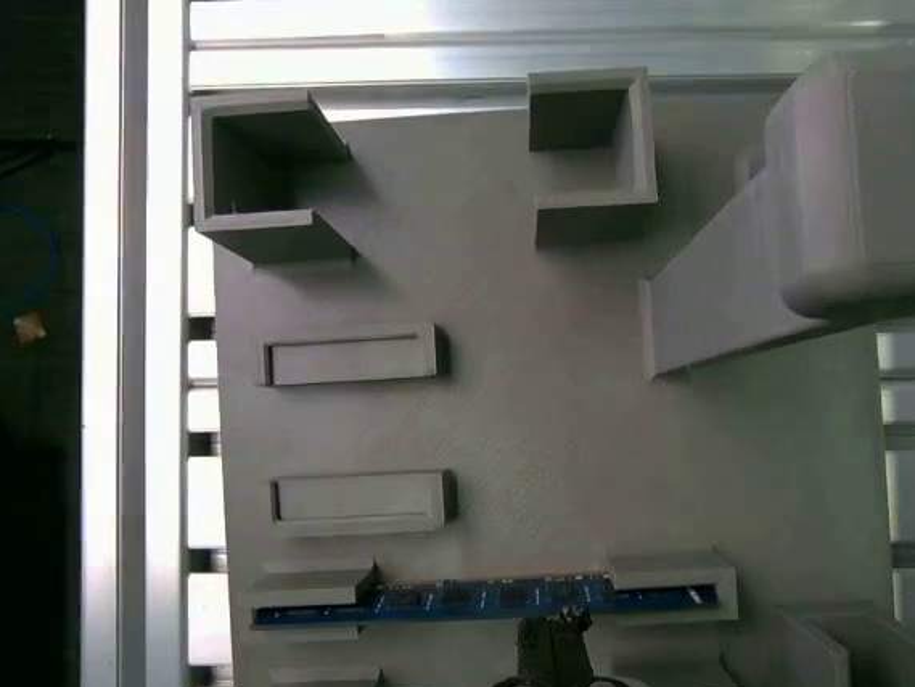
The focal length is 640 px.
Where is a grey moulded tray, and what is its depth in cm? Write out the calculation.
Pixel: (258, 140)
Edges: (267, 95), (276, 262)
Size in pixels = √((276 - 267)² + (262 - 95)²) = 167 px
Physical size ≈ 4.9 cm
Distance from the camera = focal length × physical size / size in pixels = 640 × 4.9 / 167 = 18.8 cm
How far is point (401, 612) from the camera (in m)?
0.18
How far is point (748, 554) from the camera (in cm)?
20.6
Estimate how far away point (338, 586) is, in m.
0.19
